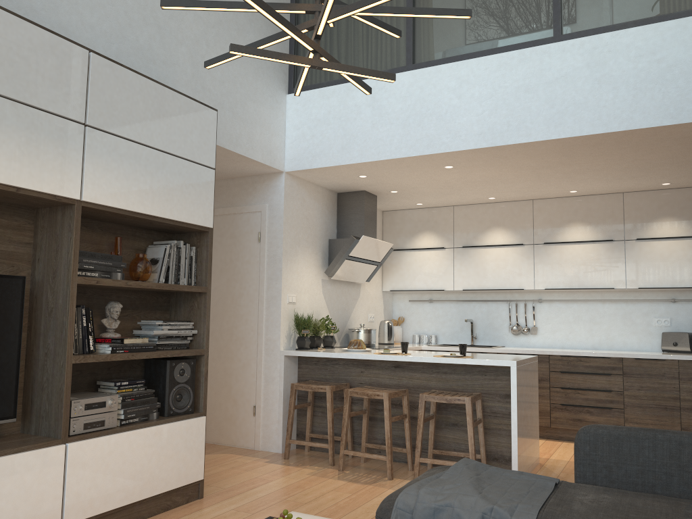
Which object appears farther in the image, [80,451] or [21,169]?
[80,451]

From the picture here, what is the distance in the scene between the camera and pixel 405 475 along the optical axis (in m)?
4.35

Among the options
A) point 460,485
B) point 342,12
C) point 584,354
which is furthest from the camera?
point 584,354

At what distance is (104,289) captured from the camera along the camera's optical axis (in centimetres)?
350

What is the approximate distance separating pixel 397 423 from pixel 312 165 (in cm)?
225

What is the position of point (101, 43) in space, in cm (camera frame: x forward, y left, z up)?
(356, 145, 128)

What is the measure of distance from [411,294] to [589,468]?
4.49 metres

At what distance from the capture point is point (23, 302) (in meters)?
2.92

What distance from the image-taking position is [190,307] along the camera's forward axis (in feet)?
12.7

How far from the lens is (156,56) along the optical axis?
3.95m

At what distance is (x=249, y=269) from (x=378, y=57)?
2.13 meters

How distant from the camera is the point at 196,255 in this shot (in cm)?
390

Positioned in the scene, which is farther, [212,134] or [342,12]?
[212,134]

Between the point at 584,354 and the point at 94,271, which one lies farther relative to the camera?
the point at 584,354

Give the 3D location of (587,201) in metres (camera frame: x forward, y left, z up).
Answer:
(6.03, -2.43, 0.59)

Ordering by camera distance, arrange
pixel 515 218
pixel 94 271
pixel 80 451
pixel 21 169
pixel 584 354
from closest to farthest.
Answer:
pixel 21 169
pixel 80 451
pixel 94 271
pixel 584 354
pixel 515 218

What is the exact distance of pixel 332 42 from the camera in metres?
5.21

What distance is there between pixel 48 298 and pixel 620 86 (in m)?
3.75

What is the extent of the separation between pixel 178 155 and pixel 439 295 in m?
4.11

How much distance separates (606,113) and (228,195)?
3.24 m

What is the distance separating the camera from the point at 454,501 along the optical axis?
2.33m

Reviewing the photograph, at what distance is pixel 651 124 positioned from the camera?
3916mm

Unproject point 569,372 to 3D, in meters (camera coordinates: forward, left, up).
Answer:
(5.69, -2.12, -1.07)
